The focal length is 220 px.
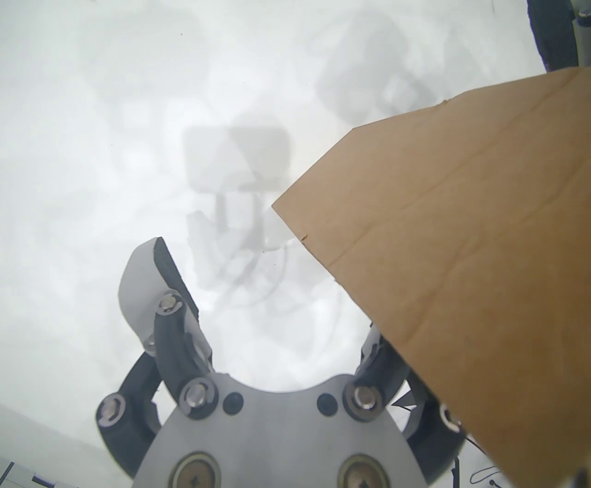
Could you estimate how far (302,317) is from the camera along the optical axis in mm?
201

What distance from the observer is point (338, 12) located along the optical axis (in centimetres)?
12.7

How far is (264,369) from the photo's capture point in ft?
0.70

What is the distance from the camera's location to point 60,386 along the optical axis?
178mm

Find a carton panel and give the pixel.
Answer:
[462, 258]

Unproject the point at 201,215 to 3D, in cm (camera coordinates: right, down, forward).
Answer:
(-5.7, -2.3, 15.4)

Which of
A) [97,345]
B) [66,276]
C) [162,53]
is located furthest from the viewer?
[97,345]

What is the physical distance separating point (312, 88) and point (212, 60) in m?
0.06

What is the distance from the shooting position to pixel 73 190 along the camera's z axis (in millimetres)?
133

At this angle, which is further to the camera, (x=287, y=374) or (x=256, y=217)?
(x=287, y=374)

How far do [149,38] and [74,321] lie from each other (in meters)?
0.20

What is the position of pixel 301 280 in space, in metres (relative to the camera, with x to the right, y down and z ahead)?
(0.016, 0.027, 0.187)

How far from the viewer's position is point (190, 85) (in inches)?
4.99

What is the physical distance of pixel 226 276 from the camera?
17.3 cm

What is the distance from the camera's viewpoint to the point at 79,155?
12.7 cm

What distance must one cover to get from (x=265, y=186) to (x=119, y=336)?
16.7cm

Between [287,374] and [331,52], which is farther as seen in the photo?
[287,374]

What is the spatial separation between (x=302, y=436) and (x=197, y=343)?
0.156 feet
